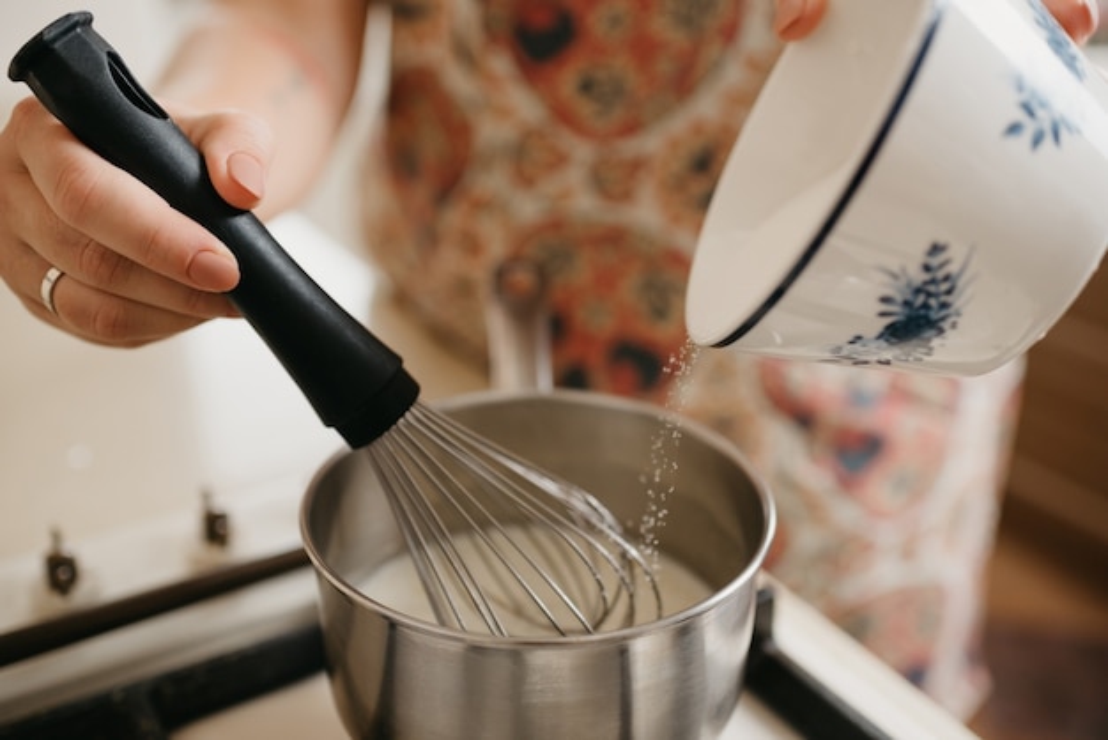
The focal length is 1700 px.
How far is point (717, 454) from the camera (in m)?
0.56
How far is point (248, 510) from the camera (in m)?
0.67
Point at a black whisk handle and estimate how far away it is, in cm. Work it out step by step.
Position in the image: (186, 186)
Edges: (41, 34), (392, 423)
Size in pixels = sqrt((392 - 41)^2 + (423 - 34)^2) = 524 px
Physical size: about 15.1 cm
Depth = focal length * physical size / size in pixels = 1700 * 15.1 / 524 = 49.0 cm
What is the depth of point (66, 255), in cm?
53.2
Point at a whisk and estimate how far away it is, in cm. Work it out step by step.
Position in the image: (365, 390)
Edges: (36, 39), (599, 629)
Size in pixels = sqrt((599 - 36)^2 + (629 - 39)^2) = 816 px
Physical size: about 25.9 cm
Depth = focal length * physical size / size in pixels = 1700 * 25.9 / 816 = 54.0 cm
